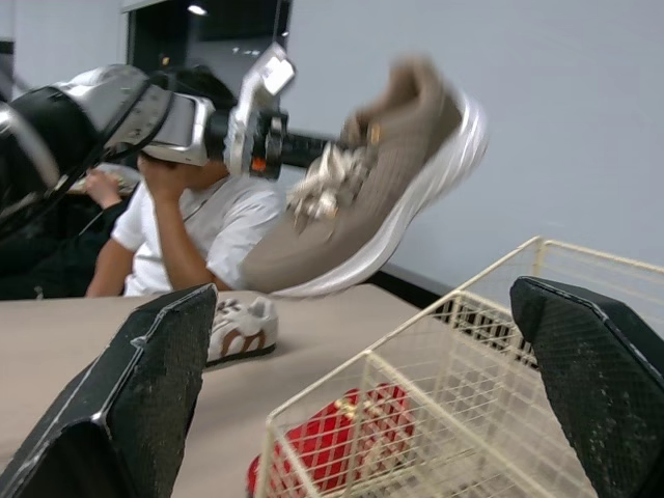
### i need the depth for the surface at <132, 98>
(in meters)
around 0.307 m

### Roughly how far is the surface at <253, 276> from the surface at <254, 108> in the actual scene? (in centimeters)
around 14.6 cm

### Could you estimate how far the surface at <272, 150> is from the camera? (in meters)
around 0.338 m

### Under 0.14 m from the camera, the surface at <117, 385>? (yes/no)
yes

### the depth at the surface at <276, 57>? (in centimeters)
around 33.2 cm

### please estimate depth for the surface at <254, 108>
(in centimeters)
around 33.9 cm

